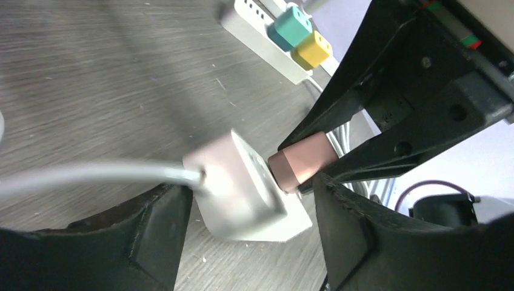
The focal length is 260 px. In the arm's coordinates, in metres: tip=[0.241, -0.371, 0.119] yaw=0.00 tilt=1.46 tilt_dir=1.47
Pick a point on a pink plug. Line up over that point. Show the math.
Pink plug: pixel (300, 162)
Spot straight below the gripper: (252, 178)
Error right in the image: about 0.038 m
Error up in the image: about 0.021 m
Image right, in the arm's axes = (cos(yaw), sin(yaw)) = (cos(0.00), sin(0.00)) = (1.000, 0.000)
Image up, in the arm's axes = (-sin(yaw), cos(yaw)) = (0.000, 1.000)
Move = error right * image right + error up * image up = 0.038 * (1.000, 0.000) + 0.021 * (0.000, 1.000) = (0.038, 0.021) m
New position = tip + move = (0.241, -0.371) + (0.038, 0.021) = (0.279, -0.350) m
Distance to move = sqrt(0.038^2 + 0.021^2) = 0.043 m
Lined up already (within 0.02 m)? 0.043 >= 0.02, so no
